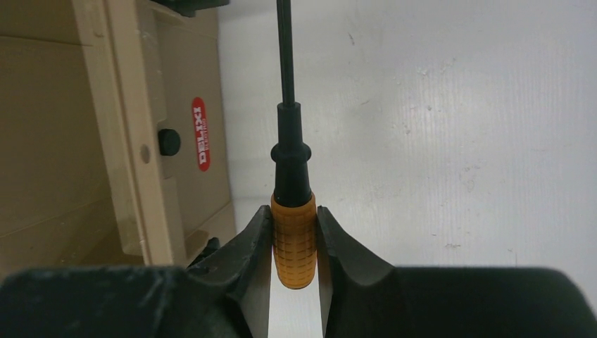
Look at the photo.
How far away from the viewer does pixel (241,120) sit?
Approximately 14.8 inches
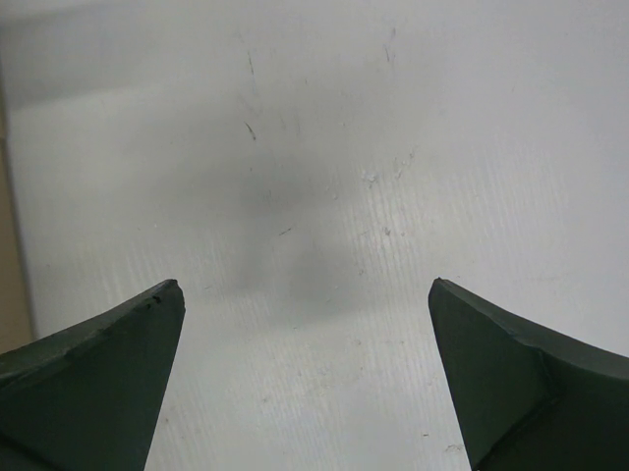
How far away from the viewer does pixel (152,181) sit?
Approximately 10.8 inches
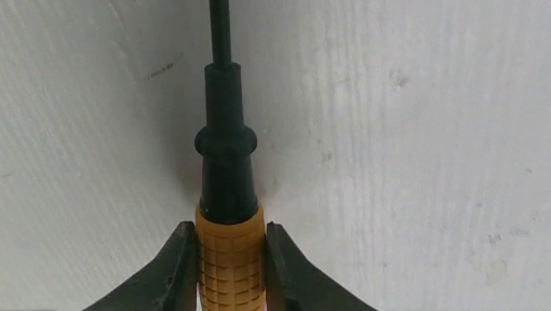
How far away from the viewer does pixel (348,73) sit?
Approximately 5.2 inches
